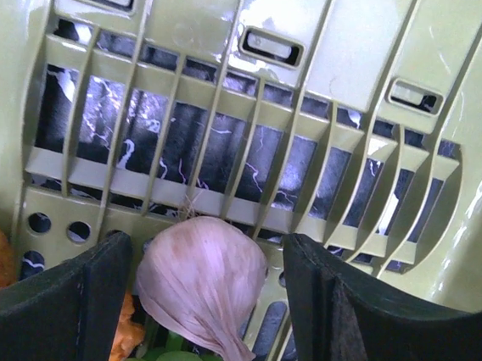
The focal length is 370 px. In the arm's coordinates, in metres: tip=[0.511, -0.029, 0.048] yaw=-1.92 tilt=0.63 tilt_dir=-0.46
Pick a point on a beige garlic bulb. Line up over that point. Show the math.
Beige garlic bulb: at (203, 266)
Where the gripper would land: (206, 240)
Gap right in the image ≈ -0.002 m
Gap up in the image ≈ -0.001 m
Image right, in the arm's axes = (cos(yaw), sin(yaw)) = (cos(-1.92), sin(-1.92)) = (-0.342, -0.940)
Image up, in the arm's axes = (-sin(yaw), cos(yaw)) = (0.940, -0.342)
Move = gap right · image right + gap up · image up = -0.002 · (-0.342, -0.940) + (-0.001) · (0.940, -0.342) = (0.000, 0.002) m
Target = tip + move = (0.511, -0.029) + (0.000, 0.002) = (0.511, -0.027) m
Length of the move = √(0.000² + 0.002²) = 0.002 m
Lined up to begin with (within 0.02 m)? 0.002 < 0.02, so yes
